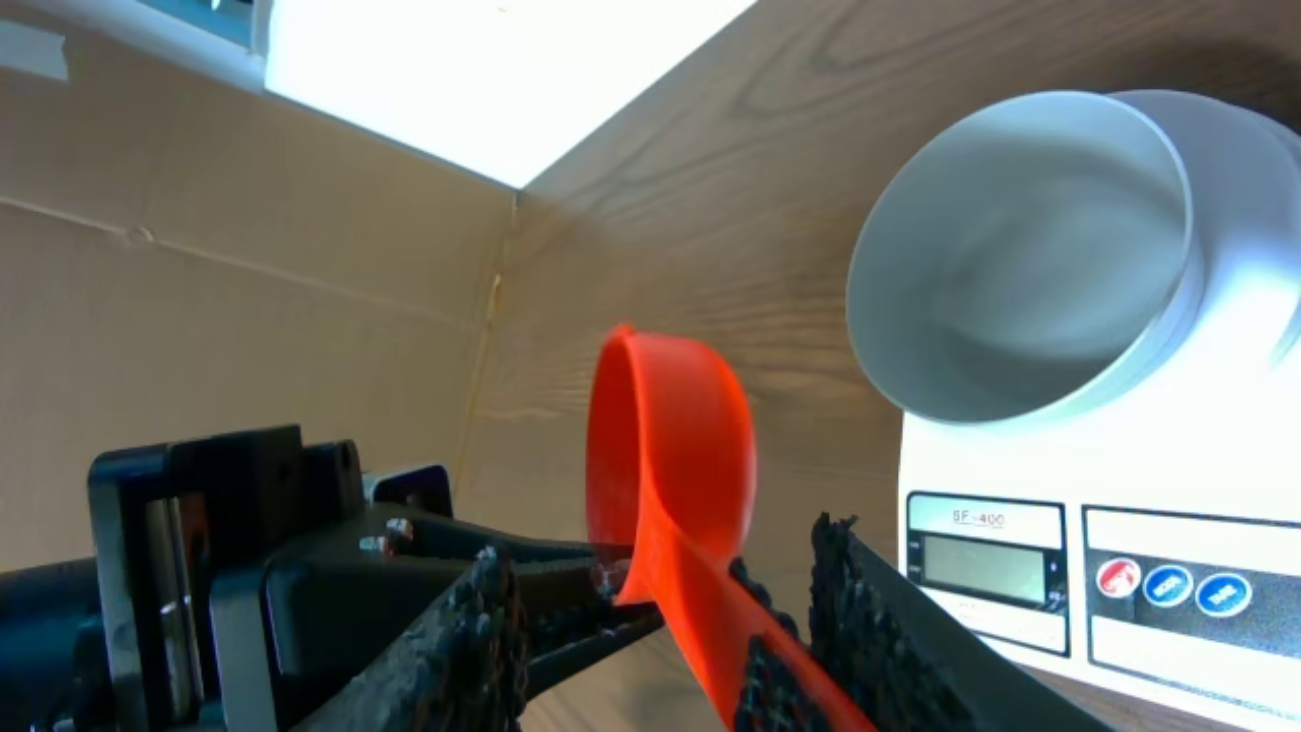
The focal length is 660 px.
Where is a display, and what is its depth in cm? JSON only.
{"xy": [990, 568], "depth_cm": 26.5}
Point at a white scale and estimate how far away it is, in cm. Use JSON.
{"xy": [1100, 527], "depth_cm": 23.4}
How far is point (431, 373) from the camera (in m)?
0.91
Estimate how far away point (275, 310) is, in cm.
81.3
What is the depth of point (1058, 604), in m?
0.24
